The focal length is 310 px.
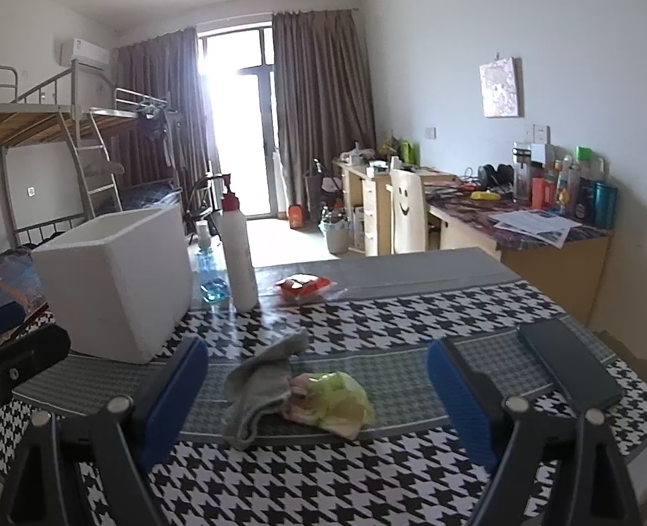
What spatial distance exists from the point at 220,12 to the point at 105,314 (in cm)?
427.0

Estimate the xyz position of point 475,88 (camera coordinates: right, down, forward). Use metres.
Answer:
(0.870, -0.979, 1.399)

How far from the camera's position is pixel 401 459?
20.7cm

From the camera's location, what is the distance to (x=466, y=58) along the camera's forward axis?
139.0cm

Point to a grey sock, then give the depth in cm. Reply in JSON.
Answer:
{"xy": [261, 383], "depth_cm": 27.6}

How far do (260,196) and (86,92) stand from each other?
9.067ft

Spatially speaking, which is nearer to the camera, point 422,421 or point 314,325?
point 422,421

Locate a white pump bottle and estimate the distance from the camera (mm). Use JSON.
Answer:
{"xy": [238, 256], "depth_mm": 415}

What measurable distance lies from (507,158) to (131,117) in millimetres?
2970

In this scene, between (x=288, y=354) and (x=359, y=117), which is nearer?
(x=288, y=354)

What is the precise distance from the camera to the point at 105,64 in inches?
101.05

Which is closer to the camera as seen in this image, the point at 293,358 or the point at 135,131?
the point at 293,358

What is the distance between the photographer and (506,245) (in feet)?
2.077

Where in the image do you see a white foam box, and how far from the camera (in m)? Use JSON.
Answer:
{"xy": [119, 281], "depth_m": 0.283}

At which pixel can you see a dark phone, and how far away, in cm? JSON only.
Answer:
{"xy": [569, 370], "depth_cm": 24.1}

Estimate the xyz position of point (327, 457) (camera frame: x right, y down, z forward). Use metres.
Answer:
(0.004, 0.158, 0.216)

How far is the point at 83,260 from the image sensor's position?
269 millimetres

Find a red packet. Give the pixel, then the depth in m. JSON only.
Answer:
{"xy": [304, 287], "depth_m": 0.457}

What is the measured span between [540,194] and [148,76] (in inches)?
169.86

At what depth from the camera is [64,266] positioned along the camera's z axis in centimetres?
27.4

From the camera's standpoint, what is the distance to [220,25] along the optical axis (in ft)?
9.696

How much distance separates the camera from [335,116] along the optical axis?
352.7cm
